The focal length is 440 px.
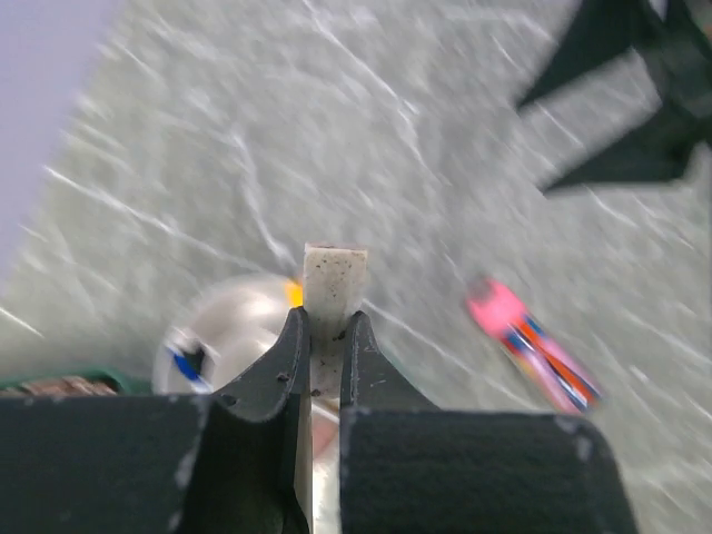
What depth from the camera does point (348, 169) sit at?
464 millimetres

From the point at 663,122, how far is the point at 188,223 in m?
0.404

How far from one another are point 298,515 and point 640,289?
45.3cm

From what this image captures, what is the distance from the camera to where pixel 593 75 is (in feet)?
0.923

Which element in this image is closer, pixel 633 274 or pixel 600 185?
pixel 600 185

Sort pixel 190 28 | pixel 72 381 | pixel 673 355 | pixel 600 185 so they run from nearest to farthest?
pixel 600 185 < pixel 72 381 < pixel 673 355 < pixel 190 28

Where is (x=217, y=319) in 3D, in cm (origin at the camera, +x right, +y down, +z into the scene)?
(-10.9, 4.0, 34.6)

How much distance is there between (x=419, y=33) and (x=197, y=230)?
0.343m

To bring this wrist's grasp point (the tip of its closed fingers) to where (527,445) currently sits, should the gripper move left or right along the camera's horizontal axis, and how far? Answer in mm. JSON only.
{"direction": "right", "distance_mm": 19}

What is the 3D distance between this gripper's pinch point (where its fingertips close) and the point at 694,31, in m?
0.196

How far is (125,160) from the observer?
1.550 feet

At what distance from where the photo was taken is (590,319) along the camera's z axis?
416 mm

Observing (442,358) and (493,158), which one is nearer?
(442,358)

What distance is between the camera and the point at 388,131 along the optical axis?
0.475 m

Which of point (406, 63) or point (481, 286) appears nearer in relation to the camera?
point (481, 286)

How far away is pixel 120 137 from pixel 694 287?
24.37 inches

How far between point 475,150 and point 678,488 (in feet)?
1.195

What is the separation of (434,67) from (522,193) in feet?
0.587

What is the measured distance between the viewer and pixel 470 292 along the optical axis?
0.425 meters

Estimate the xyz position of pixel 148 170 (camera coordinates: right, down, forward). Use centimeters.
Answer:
(-22.3, -10.7, 46.9)

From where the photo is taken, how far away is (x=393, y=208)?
45.1 cm

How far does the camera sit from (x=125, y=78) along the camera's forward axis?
0.501 meters

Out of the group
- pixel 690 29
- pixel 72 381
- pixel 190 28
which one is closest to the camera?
pixel 690 29

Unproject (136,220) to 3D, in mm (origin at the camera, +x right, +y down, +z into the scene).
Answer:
(-228, -51, 453)

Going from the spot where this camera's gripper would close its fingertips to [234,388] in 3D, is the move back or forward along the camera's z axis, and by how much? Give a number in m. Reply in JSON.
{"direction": "back", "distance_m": 0.067}

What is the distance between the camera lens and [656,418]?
0.391 m

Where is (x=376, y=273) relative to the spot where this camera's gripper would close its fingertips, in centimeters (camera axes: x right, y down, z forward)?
(2.8, -1.4, 28.3)
